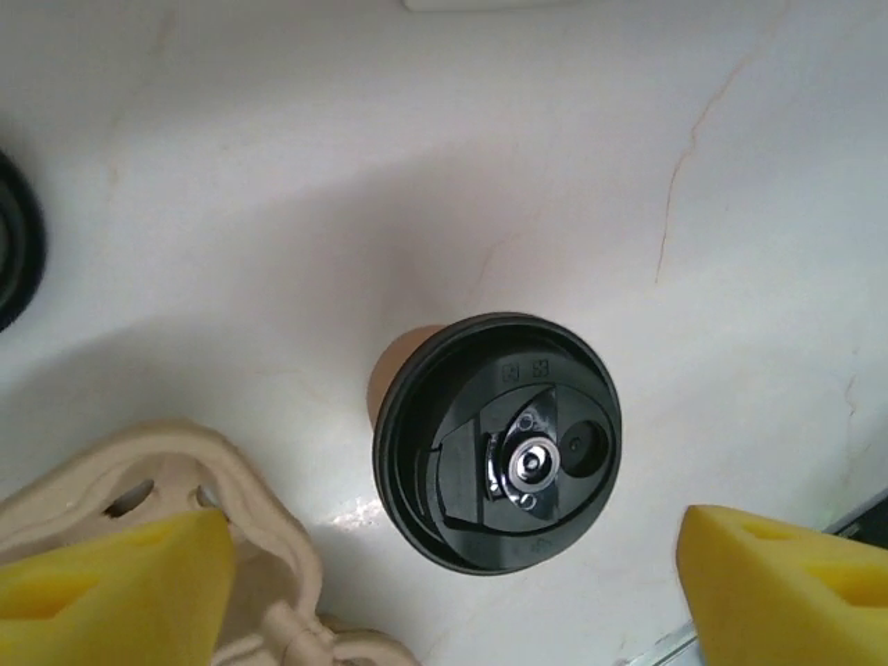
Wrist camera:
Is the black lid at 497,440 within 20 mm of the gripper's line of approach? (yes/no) no
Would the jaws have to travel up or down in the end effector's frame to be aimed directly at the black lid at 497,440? down
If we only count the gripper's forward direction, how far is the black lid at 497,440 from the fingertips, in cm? 7 cm
